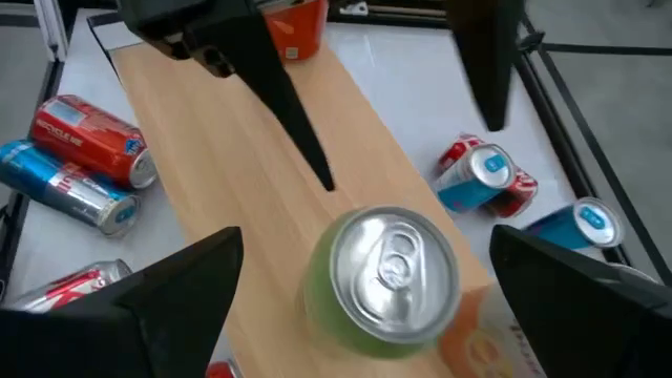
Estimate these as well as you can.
Operator: If the gripper needs to retreat from the silver-topped can at <479, 176>, does it go left or right from the camera's viewpoint?
Robot: left
Operator: Taking the top-left corner as the origin, which would have the minimum y pixel coordinate, the silver-topped can at <479, 176> or the Diet Coke can at <97, 276>?
Robot: the silver-topped can
Operator: If someone who confuses left with right were asked to point at the object on the left here, which would they point at, the Diet Coke can at <97, 276> or the silver-topped can at <479, 176>?
Robot: the silver-topped can
Operator: If the red can at <511, 201> rolls and bumps the Diet Coke can at <97, 276>, does the Diet Coke can at <97, 276> get pushed left or right as the camera sees it?
Robot: left
Operator: If you slide a sheet of paper down over the printed photo from its top edge, which of the silver-topped can at <479, 176> or the Diet Coke can at <97, 276> gets hidden first?
Robot: the silver-topped can
Operator: Starting from the centre of the picture, which direction leads away from the red can at <511, 201>, left or right?
Robot: left
